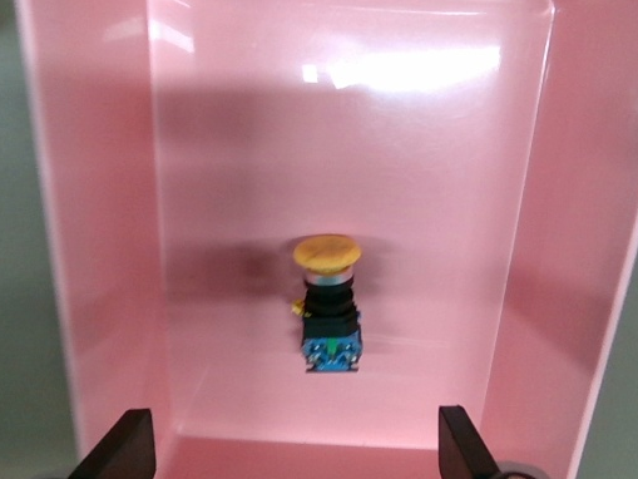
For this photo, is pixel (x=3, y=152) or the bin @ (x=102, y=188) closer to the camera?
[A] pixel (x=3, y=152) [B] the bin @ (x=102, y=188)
[B] the bin @ (x=102, y=188)
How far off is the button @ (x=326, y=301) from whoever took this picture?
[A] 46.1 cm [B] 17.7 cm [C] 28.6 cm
[C] 28.6 cm
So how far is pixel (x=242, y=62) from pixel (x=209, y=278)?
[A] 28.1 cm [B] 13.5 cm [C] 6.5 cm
[B] 13.5 cm
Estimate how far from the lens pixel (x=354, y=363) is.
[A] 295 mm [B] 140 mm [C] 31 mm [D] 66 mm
[A] 295 mm
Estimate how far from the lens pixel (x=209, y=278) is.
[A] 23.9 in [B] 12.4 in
[B] 12.4 in
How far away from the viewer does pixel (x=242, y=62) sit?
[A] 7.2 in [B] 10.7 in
[B] 10.7 in
